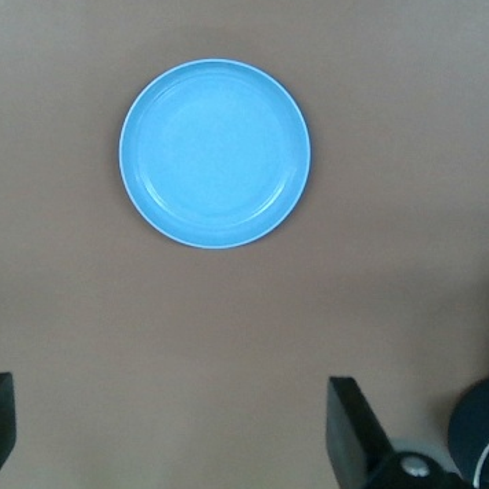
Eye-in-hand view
[request] How far off are the gripper fingertips from the blue plate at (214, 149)?
[reply] 16.4 inches.
